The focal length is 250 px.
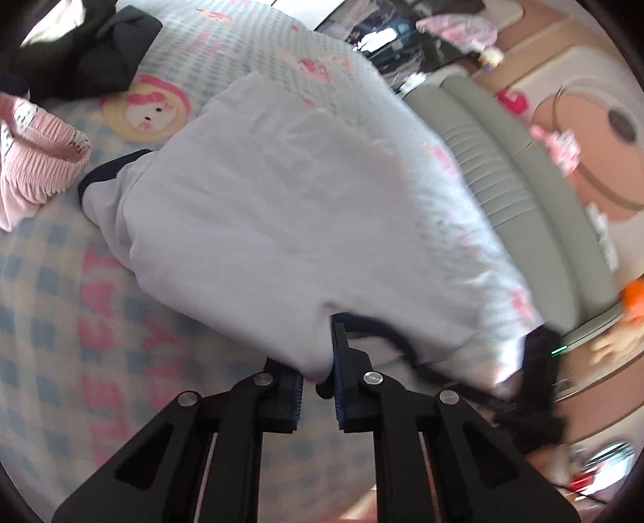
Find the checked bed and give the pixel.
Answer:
[60, 342]

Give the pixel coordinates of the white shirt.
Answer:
(281, 209)

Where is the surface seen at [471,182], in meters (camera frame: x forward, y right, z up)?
(0.813, 0.626, 0.340)

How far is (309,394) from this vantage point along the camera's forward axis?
0.497ft

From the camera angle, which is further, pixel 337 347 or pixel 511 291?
pixel 511 291

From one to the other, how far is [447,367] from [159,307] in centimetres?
32.0

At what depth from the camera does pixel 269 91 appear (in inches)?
11.70

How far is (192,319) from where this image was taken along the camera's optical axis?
12.7cm

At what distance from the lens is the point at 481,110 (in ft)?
2.792

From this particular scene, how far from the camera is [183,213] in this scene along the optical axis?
4.44 inches

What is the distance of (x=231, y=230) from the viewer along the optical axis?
133 millimetres

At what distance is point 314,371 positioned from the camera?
92 millimetres

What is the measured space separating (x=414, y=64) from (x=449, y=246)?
2.121 metres

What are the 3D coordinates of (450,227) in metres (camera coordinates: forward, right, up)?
(0.533, 0.326, 0.096)

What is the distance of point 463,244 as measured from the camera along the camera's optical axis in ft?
1.708

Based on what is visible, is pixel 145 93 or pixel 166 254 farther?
pixel 145 93

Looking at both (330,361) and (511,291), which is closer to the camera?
(330,361)

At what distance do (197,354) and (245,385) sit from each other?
64mm
